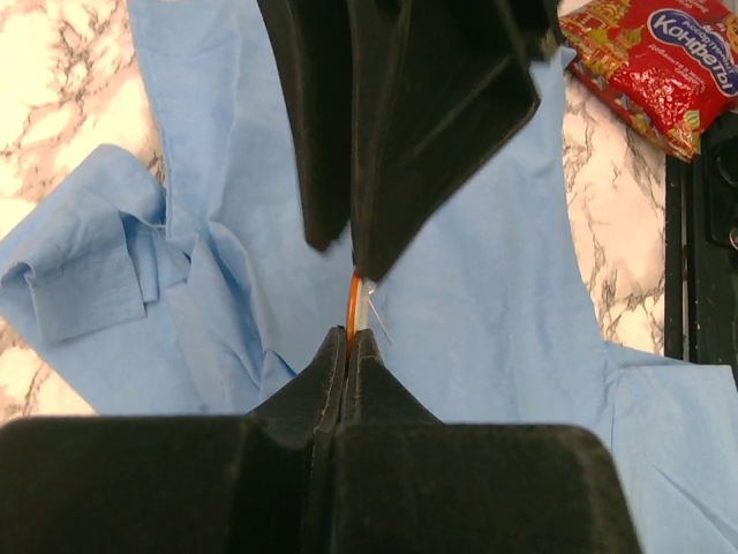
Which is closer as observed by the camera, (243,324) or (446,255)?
(243,324)

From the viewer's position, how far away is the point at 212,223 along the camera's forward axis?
329 mm

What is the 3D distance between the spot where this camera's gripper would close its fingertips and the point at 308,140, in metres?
0.065

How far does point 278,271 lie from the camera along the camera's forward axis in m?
0.362

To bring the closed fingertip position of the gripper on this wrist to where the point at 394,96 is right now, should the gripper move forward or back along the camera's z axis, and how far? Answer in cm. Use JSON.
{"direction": "back", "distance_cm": 3.2}

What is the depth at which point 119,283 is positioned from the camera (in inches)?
13.39

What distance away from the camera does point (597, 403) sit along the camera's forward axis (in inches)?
15.08

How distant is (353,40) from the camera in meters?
0.115

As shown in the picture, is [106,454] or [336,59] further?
[336,59]

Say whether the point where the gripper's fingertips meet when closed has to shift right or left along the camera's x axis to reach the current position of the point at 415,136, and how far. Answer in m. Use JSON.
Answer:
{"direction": "right", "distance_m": 0.019}

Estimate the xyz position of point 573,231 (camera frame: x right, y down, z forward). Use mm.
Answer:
(203, -51, 453)

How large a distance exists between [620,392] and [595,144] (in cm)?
26.8

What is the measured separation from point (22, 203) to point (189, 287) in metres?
0.201

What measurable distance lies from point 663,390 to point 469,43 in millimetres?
388

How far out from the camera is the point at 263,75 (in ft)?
1.382

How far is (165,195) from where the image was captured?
37.0 cm

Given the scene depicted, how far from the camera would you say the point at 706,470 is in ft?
1.255

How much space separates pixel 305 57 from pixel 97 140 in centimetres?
34.4

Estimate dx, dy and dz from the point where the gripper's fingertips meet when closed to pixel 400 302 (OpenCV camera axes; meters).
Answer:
(0.031, -0.001, 0.243)

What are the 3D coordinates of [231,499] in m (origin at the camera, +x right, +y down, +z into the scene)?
(-0.011, 0.016, 0.034)

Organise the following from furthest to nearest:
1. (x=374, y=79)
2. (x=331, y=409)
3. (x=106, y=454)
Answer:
(x=374, y=79)
(x=331, y=409)
(x=106, y=454)

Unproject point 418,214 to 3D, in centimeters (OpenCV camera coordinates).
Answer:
(1.5, -2.2, 14.7)

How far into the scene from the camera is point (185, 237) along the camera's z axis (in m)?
0.317

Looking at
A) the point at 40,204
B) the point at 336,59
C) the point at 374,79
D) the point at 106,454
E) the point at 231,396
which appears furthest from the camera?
the point at 40,204

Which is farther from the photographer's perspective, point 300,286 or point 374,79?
point 300,286

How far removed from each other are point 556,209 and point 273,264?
27.9cm

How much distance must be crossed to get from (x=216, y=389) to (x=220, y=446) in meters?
0.268
